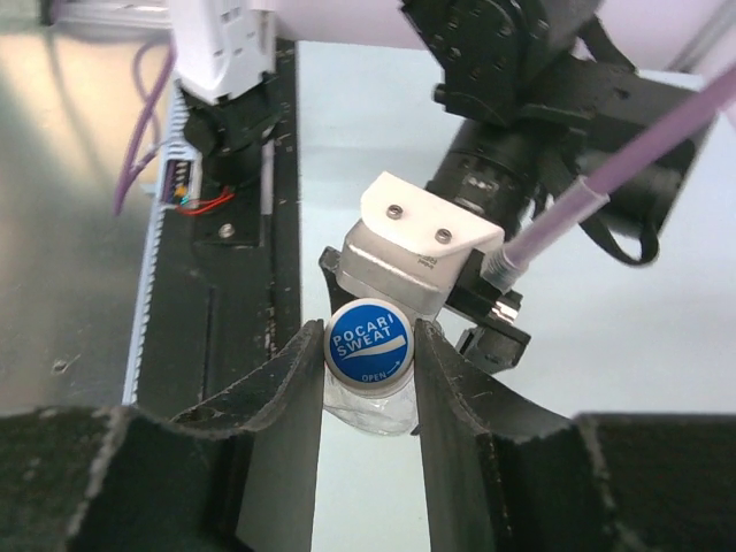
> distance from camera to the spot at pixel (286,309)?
about 47.3 cm
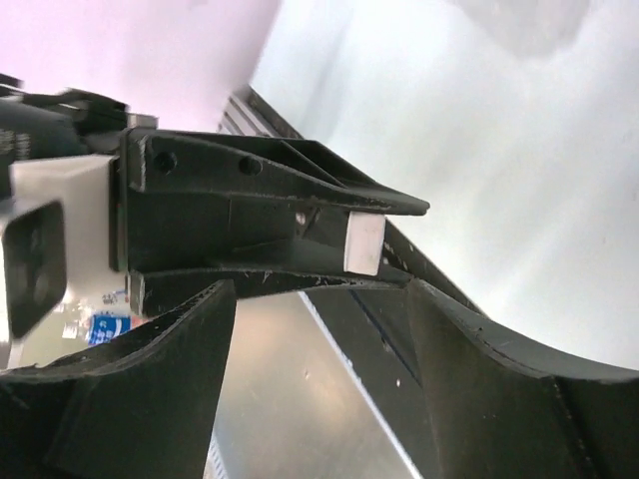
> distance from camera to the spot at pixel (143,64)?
about 68.2 cm
